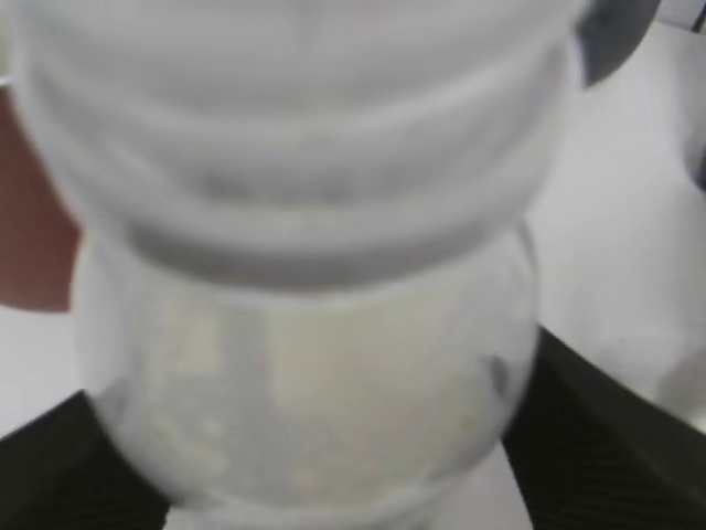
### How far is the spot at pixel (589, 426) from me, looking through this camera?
7.7 cm

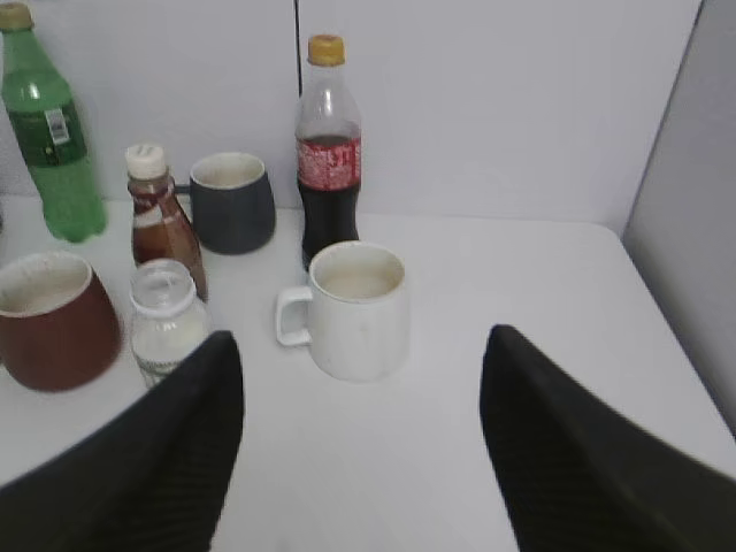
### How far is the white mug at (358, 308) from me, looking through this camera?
42.8 cm

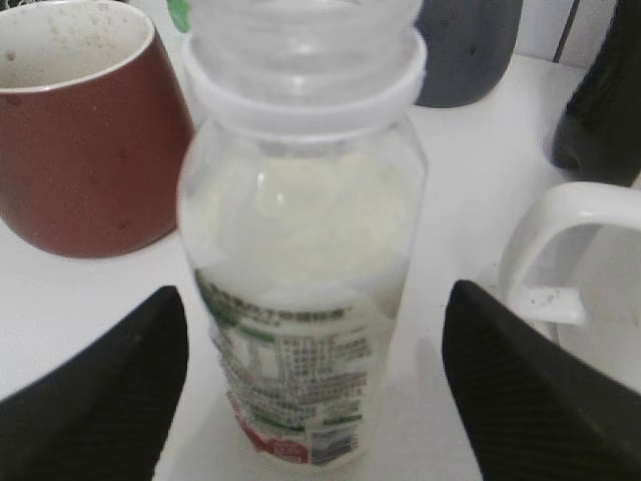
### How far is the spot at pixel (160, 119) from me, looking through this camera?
19.0 cm

